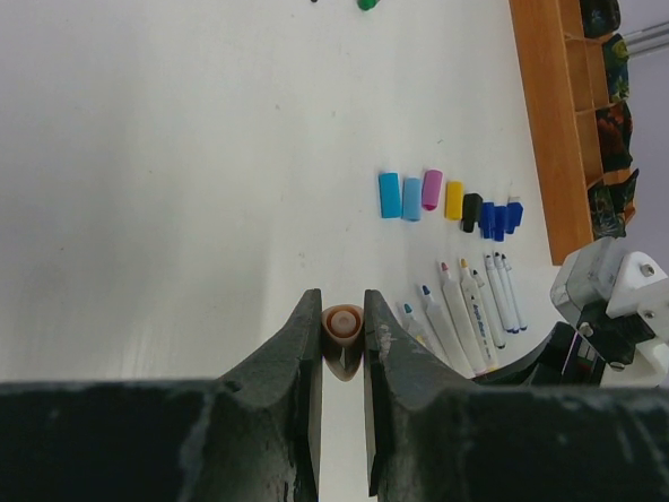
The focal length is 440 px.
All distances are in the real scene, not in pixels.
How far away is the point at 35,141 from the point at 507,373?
261 mm

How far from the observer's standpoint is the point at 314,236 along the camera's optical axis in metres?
0.254

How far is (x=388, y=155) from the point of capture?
1.002ft

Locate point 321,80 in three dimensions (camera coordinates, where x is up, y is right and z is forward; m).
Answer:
(0.102, -0.008, 0.263)

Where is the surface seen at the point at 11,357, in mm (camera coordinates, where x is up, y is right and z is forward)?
(-36, -110, 154)

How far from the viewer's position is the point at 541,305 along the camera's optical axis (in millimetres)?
497

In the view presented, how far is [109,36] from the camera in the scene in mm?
179

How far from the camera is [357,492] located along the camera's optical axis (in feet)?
0.888

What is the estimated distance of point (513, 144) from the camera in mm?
462

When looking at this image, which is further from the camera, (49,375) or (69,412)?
(49,375)

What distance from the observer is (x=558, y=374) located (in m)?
0.222

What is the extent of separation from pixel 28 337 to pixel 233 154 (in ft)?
0.374

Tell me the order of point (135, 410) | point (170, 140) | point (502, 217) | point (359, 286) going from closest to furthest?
1. point (135, 410)
2. point (170, 140)
3. point (359, 286)
4. point (502, 217)

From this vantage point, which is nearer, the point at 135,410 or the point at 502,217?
the point at 135,410

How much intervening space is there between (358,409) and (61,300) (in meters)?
0.178

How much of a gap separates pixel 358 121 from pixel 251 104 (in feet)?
0.273

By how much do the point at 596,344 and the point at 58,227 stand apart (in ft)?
0.709

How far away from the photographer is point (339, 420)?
0.858 feet

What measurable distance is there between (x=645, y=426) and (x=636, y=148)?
904mm

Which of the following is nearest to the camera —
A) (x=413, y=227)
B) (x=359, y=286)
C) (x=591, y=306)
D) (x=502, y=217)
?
(x=591, y=306)

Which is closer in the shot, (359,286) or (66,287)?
(66,287)

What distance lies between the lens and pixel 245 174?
22.3 centimetres

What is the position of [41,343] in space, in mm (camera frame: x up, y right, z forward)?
(-33, -104, 160)
